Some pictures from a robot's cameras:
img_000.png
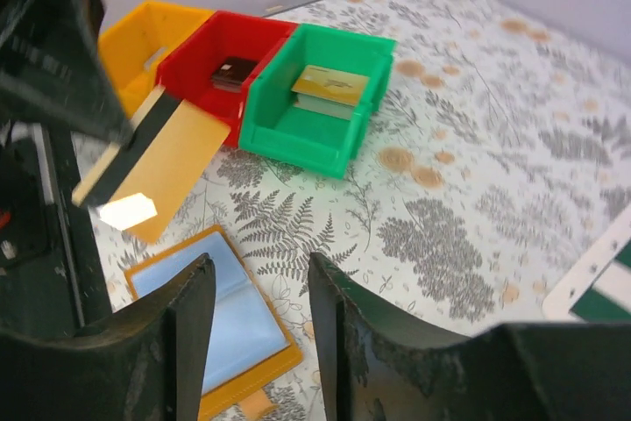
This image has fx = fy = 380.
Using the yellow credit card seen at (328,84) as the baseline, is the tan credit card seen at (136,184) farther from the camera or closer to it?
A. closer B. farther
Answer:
A. closer
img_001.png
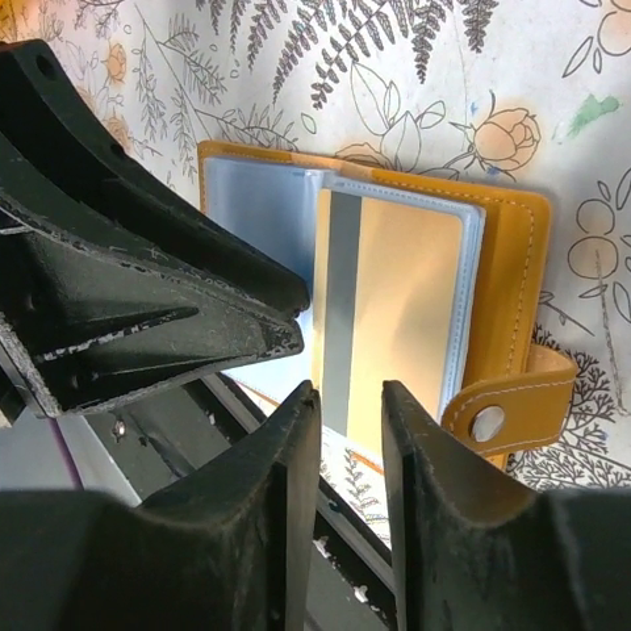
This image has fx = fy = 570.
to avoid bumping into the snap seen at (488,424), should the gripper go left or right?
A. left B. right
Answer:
A. left
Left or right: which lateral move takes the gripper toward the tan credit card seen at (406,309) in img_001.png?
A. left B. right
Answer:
B. right
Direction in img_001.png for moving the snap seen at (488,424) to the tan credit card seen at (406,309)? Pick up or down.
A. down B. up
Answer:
B. up
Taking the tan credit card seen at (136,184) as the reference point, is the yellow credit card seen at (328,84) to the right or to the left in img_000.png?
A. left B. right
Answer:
B. right
